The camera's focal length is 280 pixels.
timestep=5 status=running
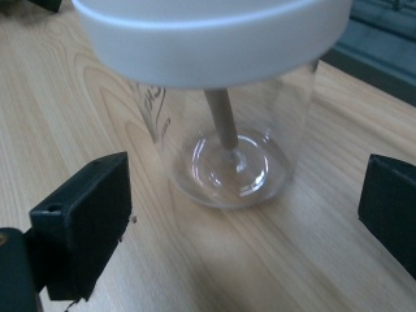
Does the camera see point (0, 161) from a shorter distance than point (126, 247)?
no

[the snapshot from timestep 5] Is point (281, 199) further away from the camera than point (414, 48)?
no

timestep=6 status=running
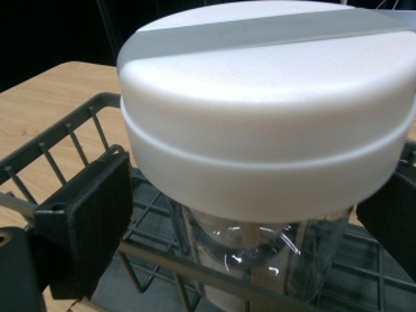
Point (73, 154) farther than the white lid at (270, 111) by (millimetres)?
262

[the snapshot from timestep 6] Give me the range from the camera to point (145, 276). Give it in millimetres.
180

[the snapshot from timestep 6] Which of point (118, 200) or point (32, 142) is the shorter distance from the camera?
point (118, 200)

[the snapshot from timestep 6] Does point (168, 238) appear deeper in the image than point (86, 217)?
yes

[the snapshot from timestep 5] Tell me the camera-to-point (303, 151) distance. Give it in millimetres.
161

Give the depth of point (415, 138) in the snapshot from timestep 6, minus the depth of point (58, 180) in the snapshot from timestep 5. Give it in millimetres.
111

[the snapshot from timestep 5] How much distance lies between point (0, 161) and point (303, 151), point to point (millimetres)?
193

